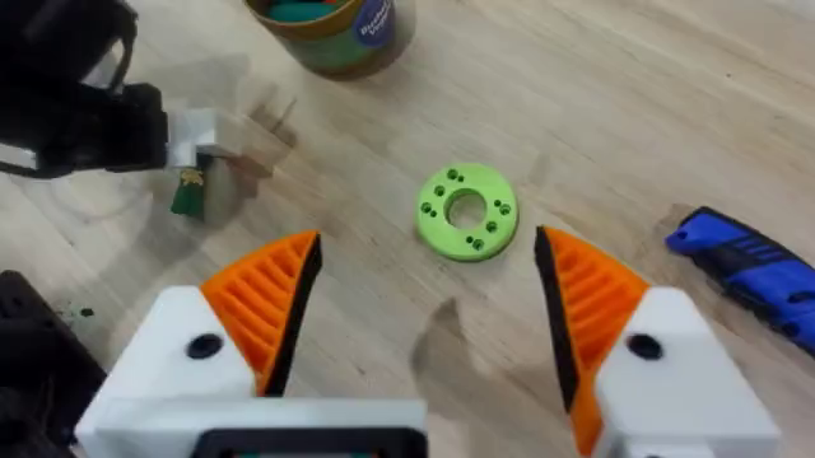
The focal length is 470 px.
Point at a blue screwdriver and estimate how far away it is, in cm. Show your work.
Location: (746, 260)
Edges: (737, 302), (779, 244)
Size in pixels = sqrt((779 - 737)^2 + (302 - 244)^2) = 72 px
True size: about 5.1 cm
Distance = focal length * true size / size in pixels = 470 * 5.1 / 72 = 33.3 cm
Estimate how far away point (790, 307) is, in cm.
32.3
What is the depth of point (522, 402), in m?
0.378
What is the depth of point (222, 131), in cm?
41.8
